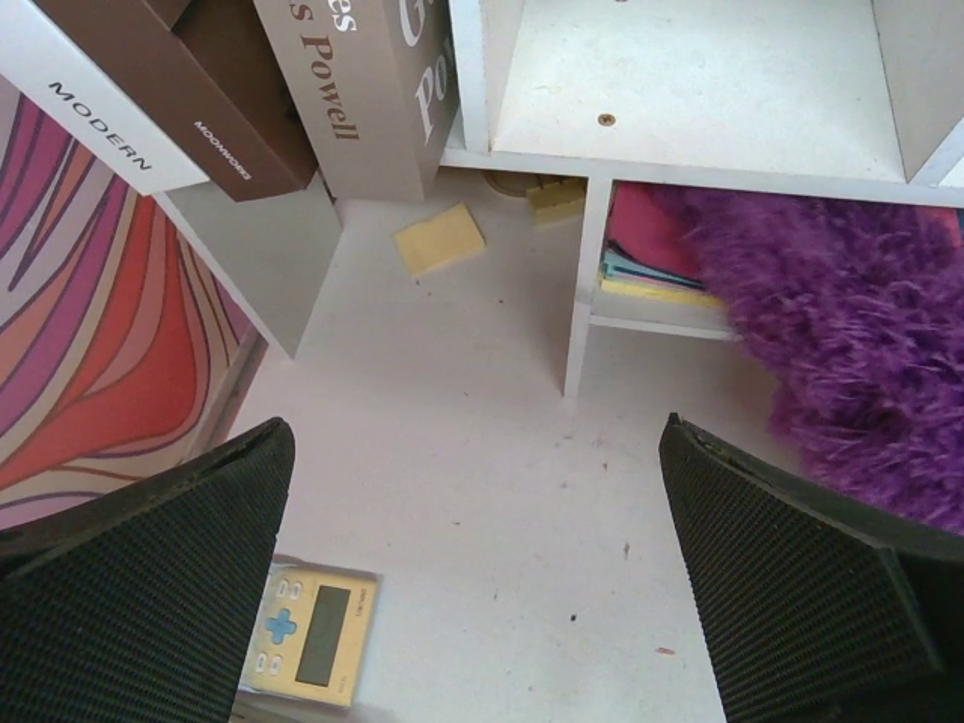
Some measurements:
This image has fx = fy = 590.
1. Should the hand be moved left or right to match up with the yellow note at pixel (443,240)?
left
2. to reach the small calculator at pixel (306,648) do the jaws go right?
no
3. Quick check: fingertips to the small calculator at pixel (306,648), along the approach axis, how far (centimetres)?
about 2.0 cm
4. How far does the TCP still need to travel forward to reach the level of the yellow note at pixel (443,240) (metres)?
about 0.361 m
